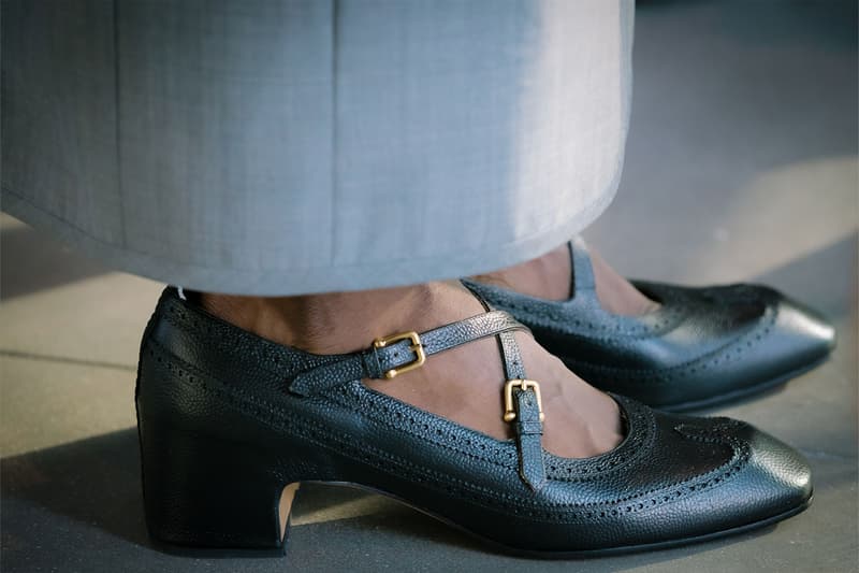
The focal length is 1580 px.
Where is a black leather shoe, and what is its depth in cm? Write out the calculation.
Location: (416, 455)
Opposite edges: (142, 412), (807, 498)
Apparent size = sqrt((807 - 142)**2 + (498 - 412)**2) = 671 px
Real size ~ 24.8 cm
Distance = focal length * real size / apparent size = 1580 * 24.8 / 671 = 58.4 cm
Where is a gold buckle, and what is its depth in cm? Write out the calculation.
Location: (412, 347)
Opposite edges: (376, 339), (424, 361)
Apparent size = sqrt((424 - 376)**2 + (361 - 339)**2) = 53 px
Real size ~ 1.9 cm
Distance = focal length * real size / apparent size = 1580 * 1.9 / 53 = 56.6 cm
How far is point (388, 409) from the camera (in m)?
0.57
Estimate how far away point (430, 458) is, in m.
0.58
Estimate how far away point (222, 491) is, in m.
0.59
